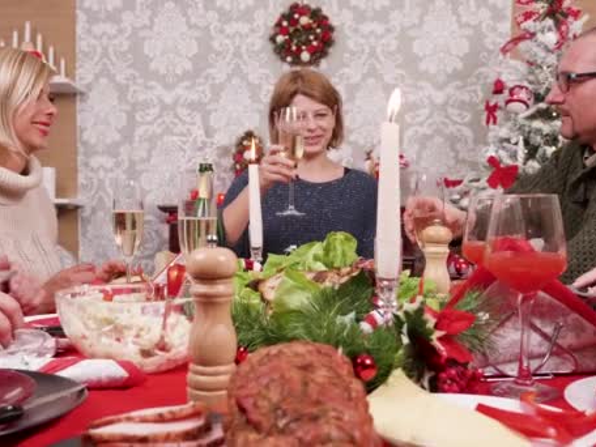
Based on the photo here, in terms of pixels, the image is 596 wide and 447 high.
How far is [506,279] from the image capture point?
3.21 feet

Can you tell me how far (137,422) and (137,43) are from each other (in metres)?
5.04

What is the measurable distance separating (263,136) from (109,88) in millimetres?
1210

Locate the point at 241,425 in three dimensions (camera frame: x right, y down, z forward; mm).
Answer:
(-41, 144, 508)

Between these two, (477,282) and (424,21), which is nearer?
(477,282)

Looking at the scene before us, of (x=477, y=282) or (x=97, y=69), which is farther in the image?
(x=97, y=69)

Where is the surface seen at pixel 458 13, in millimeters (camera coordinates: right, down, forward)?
(1169, -1534, 5282)

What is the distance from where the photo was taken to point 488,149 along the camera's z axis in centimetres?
484

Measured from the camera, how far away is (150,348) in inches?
39.5

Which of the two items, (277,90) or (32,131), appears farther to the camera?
(277,90)

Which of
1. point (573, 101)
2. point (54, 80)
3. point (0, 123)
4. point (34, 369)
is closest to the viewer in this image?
point (34, 369)

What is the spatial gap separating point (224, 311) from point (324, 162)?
2.78m

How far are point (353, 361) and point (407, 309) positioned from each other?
0.14 m

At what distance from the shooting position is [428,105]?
5.31 meters

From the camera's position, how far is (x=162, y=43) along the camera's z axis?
5288 mm

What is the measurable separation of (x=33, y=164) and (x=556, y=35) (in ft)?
11.5

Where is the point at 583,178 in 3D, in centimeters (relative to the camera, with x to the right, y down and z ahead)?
(113, -18, 287)

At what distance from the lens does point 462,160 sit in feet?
17.5

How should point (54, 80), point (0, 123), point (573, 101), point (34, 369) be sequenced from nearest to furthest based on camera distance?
point (34, 369), point (0, 123), point (573, 101), point (54, 80)

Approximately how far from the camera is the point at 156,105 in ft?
17.4

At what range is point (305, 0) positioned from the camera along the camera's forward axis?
5256mm

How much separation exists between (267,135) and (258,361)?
189 inches

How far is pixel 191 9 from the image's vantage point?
17.3 feet
